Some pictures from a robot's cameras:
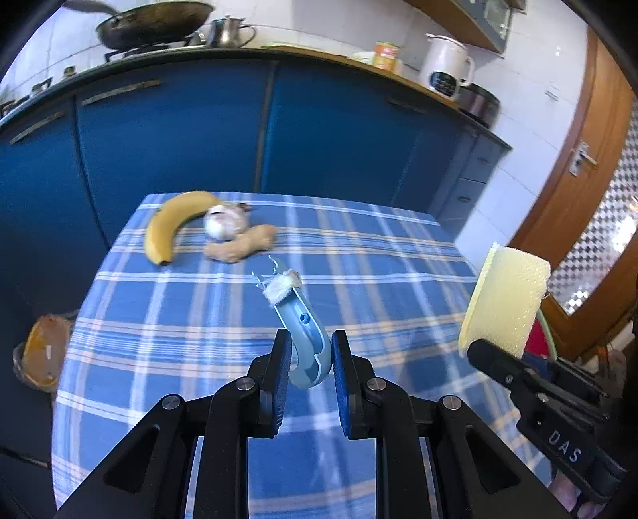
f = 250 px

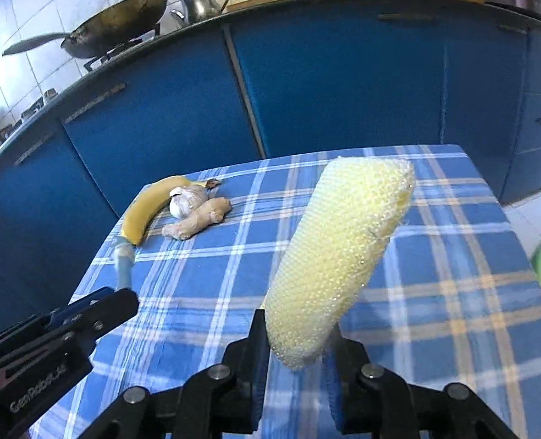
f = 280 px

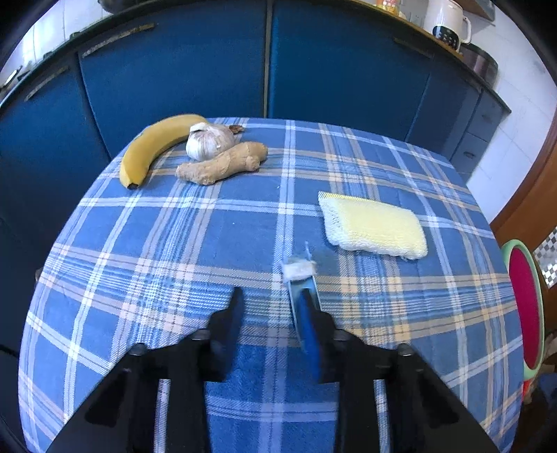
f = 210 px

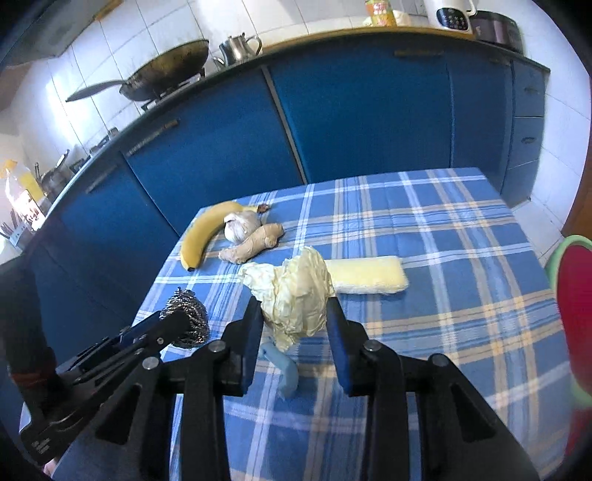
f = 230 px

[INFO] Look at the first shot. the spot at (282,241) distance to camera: 0.31m
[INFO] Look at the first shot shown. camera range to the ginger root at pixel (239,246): 0.27m
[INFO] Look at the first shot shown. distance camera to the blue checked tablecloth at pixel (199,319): 0.21m
